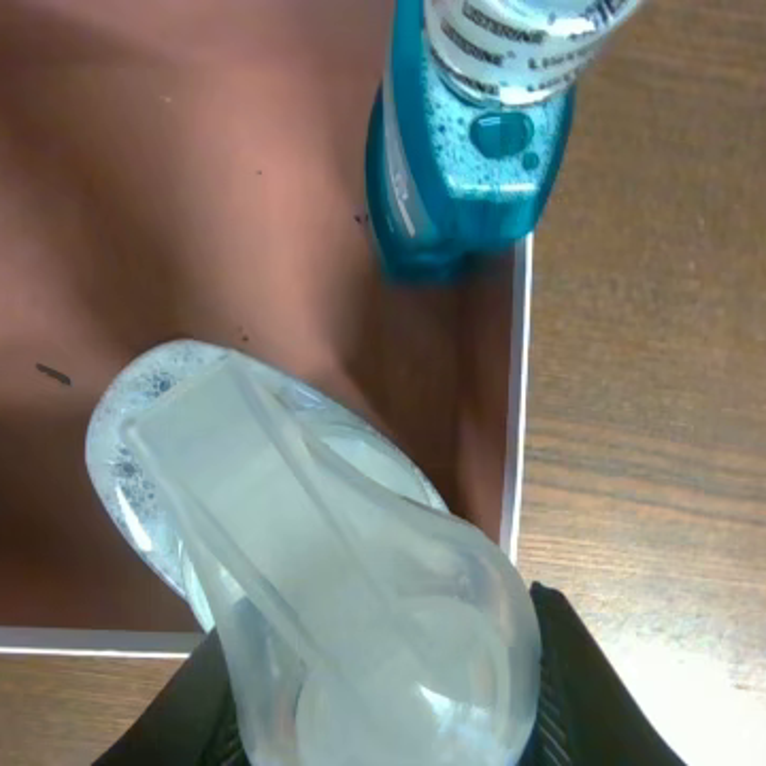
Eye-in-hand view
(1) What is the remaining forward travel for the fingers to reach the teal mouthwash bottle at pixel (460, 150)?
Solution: 7.5 centimeters
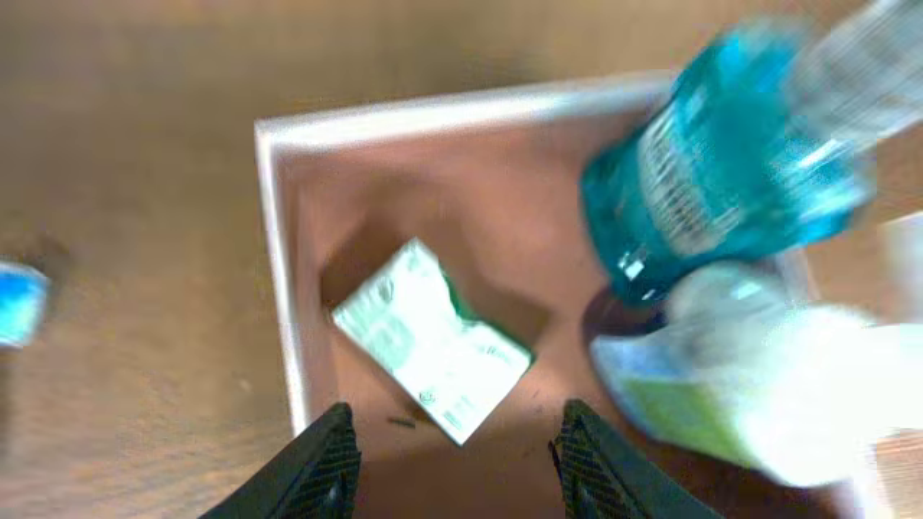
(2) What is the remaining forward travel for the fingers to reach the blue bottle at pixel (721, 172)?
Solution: 8.8 centimeters
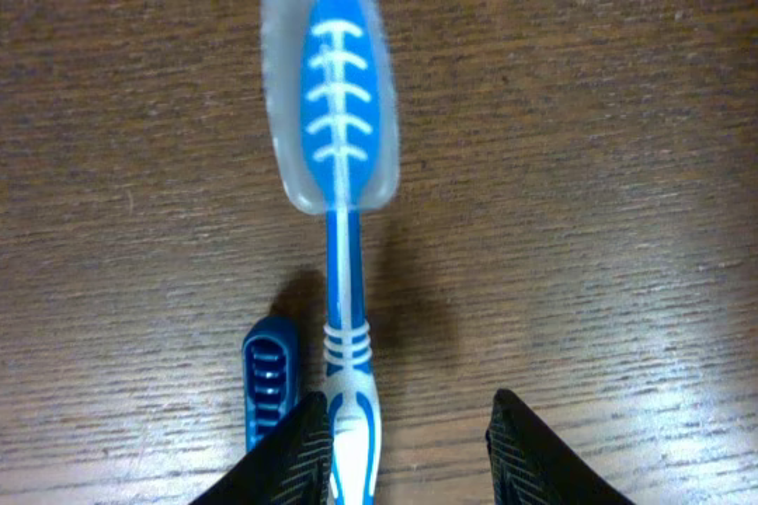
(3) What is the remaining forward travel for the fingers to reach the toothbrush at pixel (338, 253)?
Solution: 1.0 centimeters
